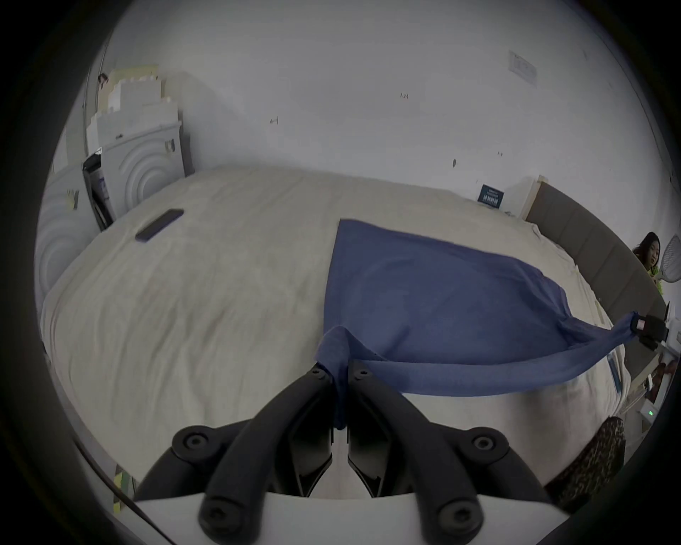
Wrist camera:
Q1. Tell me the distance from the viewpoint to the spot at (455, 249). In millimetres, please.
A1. Approximately 428 millimetres.

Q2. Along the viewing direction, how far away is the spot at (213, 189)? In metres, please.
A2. Approximately 0.625 metres.

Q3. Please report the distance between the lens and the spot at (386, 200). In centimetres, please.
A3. Approximately 66.4 centimetres.

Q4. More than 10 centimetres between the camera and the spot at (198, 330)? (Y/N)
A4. Y.

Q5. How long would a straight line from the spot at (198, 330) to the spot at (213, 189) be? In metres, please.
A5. Approximately 0.635 metres.

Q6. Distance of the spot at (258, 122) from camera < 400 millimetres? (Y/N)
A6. N.

